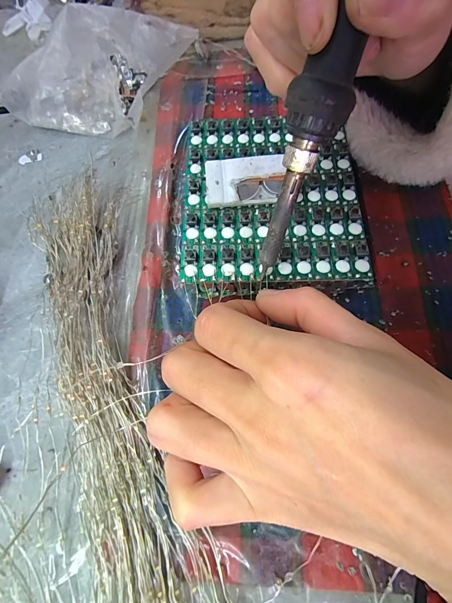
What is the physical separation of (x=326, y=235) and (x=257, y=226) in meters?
0.036

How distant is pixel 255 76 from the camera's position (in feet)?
0.840

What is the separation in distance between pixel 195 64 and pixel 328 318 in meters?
0.261

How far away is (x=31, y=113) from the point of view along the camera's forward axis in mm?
245

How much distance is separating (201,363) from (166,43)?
0.763 feet

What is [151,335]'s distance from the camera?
175 millimetres

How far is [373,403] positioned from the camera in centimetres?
8.5

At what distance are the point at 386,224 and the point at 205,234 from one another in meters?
0.116

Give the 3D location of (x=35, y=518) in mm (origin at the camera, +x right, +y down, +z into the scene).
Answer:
(-88, 101, 152)

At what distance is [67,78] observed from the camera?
0.230 m

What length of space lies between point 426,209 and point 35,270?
0.825ft

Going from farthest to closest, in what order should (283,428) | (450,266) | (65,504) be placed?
(450,266) > (65,504) > (283,428)

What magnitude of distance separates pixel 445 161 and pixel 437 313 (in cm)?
7.9

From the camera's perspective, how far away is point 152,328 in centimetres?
17.7

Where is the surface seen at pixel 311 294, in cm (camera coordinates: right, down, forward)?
(3.5, -0.3, 13.0)

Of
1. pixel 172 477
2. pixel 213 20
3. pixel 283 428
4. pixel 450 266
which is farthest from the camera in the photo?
pixel 213 20

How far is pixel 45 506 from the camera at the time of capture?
153 mm

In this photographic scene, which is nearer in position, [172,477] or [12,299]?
[172,477]

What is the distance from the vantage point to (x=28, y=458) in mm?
162

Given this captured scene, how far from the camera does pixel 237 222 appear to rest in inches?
6.66

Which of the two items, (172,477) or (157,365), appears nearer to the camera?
(172,477)

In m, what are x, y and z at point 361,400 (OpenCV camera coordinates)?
(0.037, 0.027, 0.085)

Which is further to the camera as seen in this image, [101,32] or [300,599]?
[101,32]
